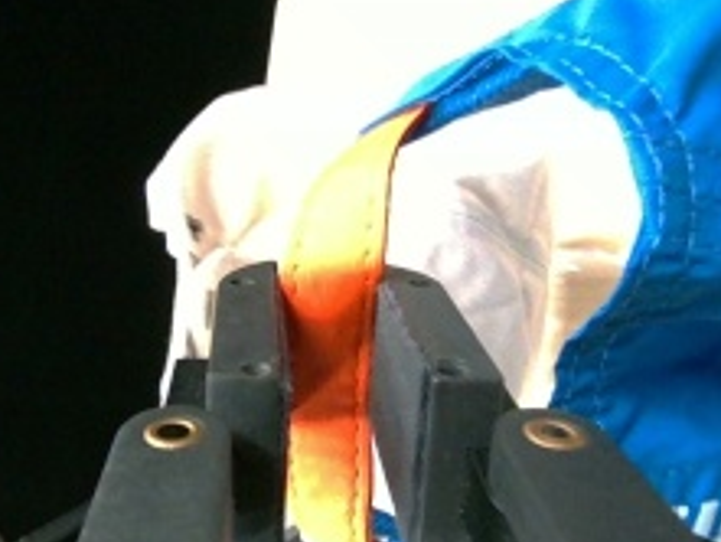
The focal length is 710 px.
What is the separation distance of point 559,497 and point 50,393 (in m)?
1.274

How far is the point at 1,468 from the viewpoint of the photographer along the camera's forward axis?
44.85 inches

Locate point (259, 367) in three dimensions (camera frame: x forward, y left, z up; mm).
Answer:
(80, 12, -11)

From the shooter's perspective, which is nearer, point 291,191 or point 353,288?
point 353,288

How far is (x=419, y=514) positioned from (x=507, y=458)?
0.017m

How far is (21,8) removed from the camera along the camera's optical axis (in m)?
1.138

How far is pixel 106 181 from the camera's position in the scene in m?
1.241

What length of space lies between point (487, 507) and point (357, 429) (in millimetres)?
42

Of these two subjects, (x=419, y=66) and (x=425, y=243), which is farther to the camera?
(x=419, y=66)

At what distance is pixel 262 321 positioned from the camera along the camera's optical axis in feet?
0.300

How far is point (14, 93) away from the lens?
113.3cm

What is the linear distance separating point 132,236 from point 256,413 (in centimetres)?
127.3

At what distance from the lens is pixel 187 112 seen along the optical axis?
1348mm

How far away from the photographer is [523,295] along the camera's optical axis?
0.258m

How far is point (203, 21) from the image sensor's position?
137.2 centimetres

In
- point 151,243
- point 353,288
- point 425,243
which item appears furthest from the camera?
point 151,243

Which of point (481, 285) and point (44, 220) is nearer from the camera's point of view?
point (481, 285)

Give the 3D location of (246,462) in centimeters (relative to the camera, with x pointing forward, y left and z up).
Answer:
(7.8, 1.3, -2.1)

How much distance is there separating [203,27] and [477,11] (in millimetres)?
1010

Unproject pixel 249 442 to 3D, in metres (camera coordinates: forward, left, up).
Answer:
(0.078, 0.012, -0.019)

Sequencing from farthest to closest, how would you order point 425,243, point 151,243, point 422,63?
1. point 151,243
2. point 422,63
3. point 425,243

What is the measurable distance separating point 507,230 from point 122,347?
3.749ft

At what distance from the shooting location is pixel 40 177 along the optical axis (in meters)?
1.166
